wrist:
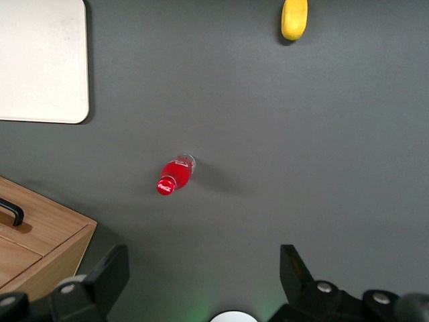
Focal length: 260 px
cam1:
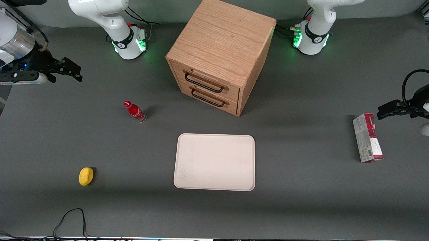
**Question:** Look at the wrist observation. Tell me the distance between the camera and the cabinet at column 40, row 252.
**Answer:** 0.457 meters

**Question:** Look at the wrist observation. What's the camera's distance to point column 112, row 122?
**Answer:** 0.576 meters

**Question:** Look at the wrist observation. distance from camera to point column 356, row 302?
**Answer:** 0.095 meters

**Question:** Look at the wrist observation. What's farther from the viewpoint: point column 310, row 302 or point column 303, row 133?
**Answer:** Point column 303, row 133

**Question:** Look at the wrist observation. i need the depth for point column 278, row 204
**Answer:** 0.604 meters

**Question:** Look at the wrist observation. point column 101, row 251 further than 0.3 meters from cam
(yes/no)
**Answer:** Yes

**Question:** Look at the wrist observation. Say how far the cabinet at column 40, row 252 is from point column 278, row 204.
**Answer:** 0.486 meters

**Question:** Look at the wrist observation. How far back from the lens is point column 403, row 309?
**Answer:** 0.086 meters

